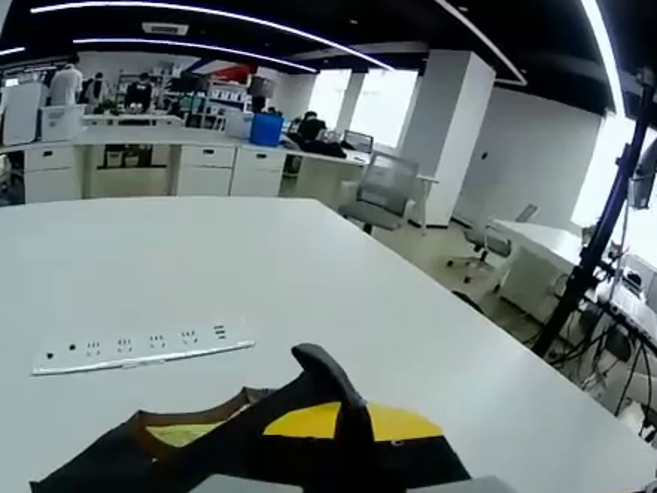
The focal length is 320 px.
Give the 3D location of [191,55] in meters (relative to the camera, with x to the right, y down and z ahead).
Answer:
(-2.700, -3.751, 4.897)

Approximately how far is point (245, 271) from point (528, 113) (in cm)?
475.1

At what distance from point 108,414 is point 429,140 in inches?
169.90

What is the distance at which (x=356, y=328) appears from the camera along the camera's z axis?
0.44 m

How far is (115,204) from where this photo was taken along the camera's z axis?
0.66 meters

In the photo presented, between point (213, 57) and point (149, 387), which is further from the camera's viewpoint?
point (213, 57)

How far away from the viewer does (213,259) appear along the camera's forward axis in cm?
52.8

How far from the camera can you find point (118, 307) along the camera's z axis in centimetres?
35.2

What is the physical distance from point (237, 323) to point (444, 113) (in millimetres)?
4123

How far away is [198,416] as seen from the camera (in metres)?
0.25

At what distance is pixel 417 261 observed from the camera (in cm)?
294.2

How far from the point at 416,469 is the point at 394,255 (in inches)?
27.01

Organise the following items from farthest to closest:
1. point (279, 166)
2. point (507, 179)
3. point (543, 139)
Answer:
point (507, 179) → point (543, 139) → point (279, 166)

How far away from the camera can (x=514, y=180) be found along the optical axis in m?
3.86

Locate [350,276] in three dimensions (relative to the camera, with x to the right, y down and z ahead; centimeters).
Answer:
(4.2, 5.6, 59.0)

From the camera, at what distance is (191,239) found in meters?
0.58

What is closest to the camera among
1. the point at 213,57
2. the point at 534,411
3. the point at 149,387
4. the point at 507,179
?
the point at 149,387

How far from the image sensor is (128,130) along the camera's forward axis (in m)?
2.15

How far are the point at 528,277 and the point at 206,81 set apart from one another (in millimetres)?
5782

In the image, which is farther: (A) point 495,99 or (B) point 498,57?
(A) point 495,99

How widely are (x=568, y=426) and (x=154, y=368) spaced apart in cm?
54.6

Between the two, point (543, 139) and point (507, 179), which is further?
point (507, 179)

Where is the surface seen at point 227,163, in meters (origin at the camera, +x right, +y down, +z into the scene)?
(-0.724, -0.602, 2.121)
